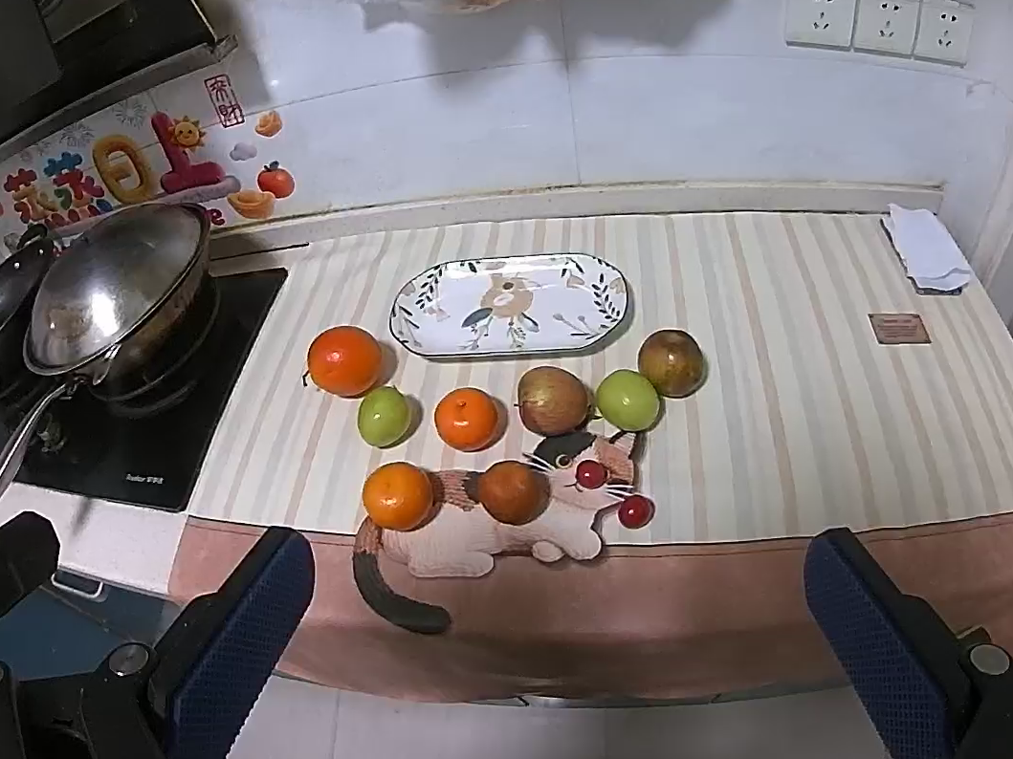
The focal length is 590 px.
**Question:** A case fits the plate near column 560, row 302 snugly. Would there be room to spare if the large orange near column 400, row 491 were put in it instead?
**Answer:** yes

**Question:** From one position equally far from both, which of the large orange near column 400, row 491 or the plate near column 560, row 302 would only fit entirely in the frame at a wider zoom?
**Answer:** the plate

